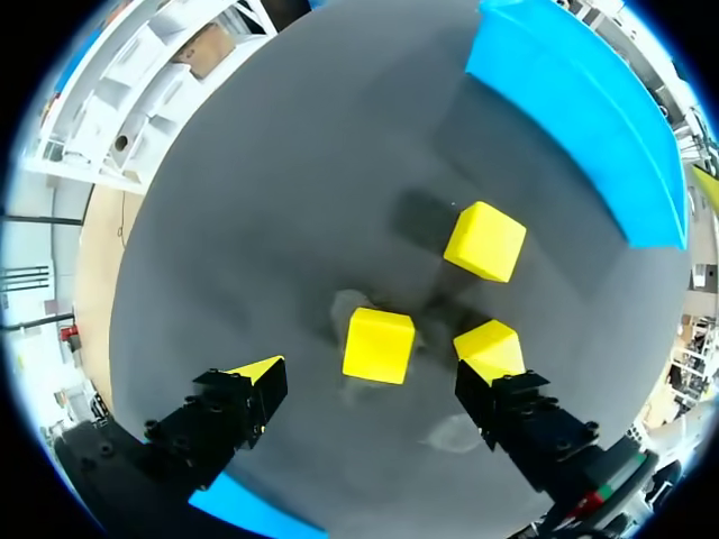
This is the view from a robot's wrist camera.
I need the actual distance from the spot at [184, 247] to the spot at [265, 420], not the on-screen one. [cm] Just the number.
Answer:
14.9
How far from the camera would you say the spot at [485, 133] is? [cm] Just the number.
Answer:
12.7
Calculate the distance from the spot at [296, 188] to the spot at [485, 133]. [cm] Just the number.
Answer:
13.4
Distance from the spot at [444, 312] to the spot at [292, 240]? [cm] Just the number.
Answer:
10.1
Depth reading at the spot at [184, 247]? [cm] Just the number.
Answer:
14.4
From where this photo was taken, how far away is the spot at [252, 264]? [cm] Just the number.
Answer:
14.1
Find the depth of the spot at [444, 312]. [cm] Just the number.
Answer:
13.4
